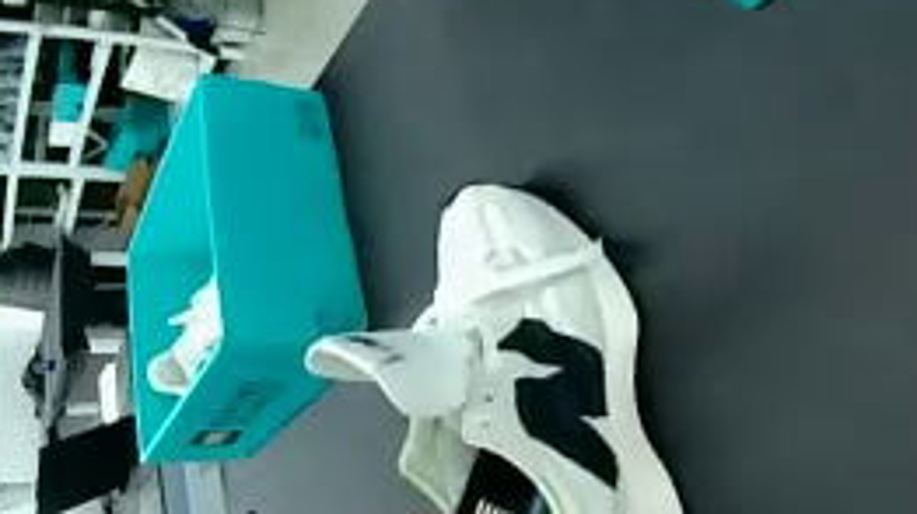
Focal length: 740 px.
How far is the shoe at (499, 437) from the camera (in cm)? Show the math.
True size ~ 13.6 cm
Opposite edges: (415, 484), (632, 364)
Size in the image = sqrt((632 - 415)**2 + (484 - 364)**2) = 248 px
Depth = focal length * true size / size in the image = 740 * 13.6 / 248 = 40.6 cm
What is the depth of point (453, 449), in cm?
39.4
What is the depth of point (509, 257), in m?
0.408
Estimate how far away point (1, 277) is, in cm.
424.5
